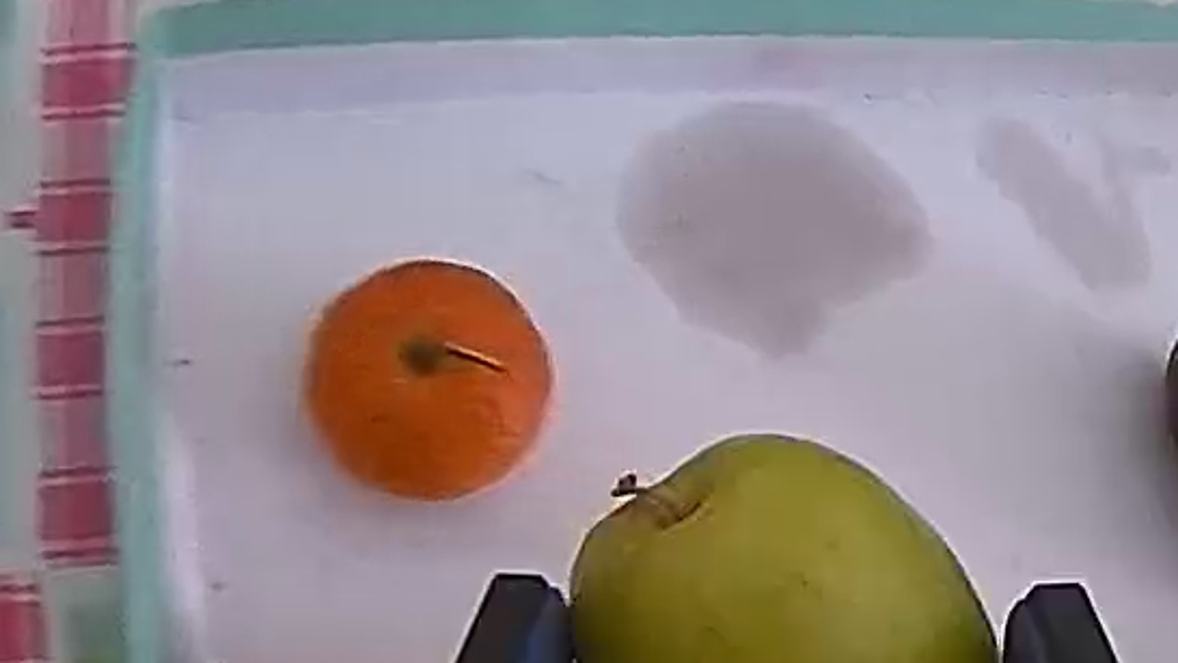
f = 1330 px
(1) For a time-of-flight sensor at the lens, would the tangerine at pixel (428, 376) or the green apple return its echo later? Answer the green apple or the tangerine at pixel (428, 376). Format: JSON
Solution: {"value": "the tangerine"}
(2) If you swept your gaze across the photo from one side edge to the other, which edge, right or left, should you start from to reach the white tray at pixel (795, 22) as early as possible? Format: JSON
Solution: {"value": "right"}
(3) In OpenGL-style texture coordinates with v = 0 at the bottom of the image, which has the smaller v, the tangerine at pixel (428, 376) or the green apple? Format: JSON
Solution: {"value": "the green apple"}
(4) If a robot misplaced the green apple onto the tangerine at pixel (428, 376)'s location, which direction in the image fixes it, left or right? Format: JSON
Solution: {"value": "right"}
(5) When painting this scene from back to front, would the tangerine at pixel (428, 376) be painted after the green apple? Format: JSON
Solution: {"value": "no"}
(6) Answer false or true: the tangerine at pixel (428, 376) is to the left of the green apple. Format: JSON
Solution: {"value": "true"}
